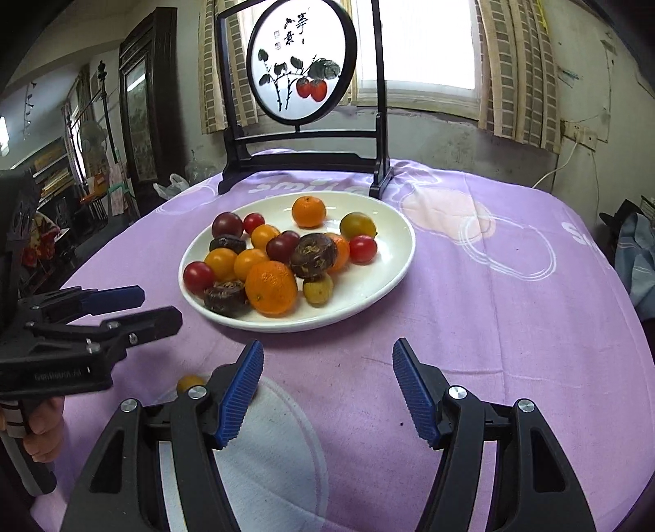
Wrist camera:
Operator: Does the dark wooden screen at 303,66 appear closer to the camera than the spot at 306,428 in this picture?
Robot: nope
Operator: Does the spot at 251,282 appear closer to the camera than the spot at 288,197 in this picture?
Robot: yep
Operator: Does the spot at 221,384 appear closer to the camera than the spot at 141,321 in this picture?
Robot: yep
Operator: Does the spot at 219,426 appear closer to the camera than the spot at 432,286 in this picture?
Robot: yep
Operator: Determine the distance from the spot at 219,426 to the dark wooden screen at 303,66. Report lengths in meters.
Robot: Best guess: 0.507 m.
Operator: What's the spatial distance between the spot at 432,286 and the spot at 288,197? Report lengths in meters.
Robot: The distance is about 0.241 m.
